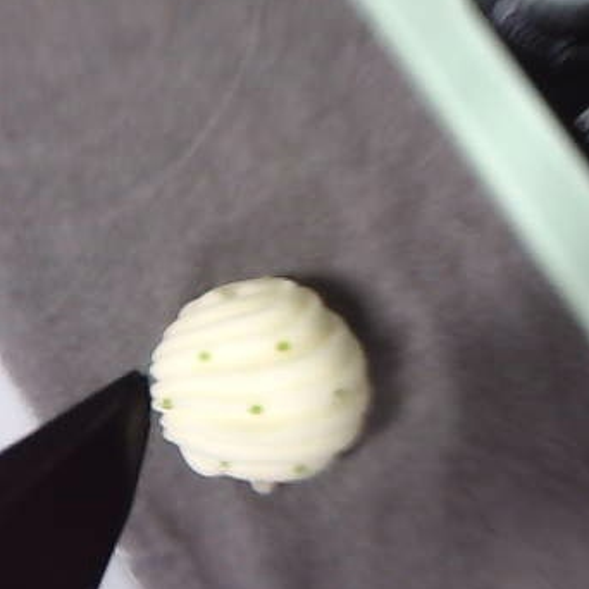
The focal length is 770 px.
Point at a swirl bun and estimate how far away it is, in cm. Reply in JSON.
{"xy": [260, 379], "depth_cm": 19.1}
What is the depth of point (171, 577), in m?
0.221
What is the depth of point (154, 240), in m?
0.229
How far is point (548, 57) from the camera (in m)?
0.166
